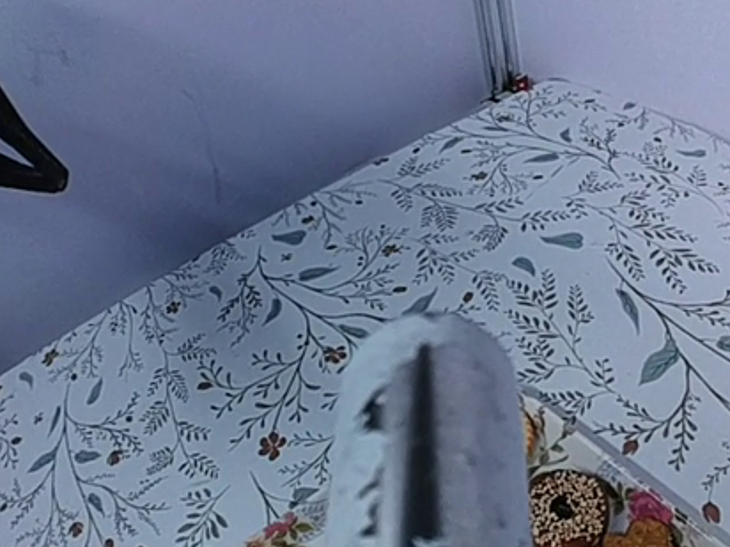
front-most of pixel 314,84, pixel 360,321 = pixel 360,321
front-most of pixel 300,392, pixel 227,112 = pixel 300,392
front-most of pixel 4,13, pixel 475,484 = pixel 475,484
measured depth of pixel 94,225 (metres) = 0.533
distance between pixel 360,321 and pixel 314,84 (metres) = 0.287
pixel 94,225 ↔ pixel 4,13 distance (metres) = 0.214
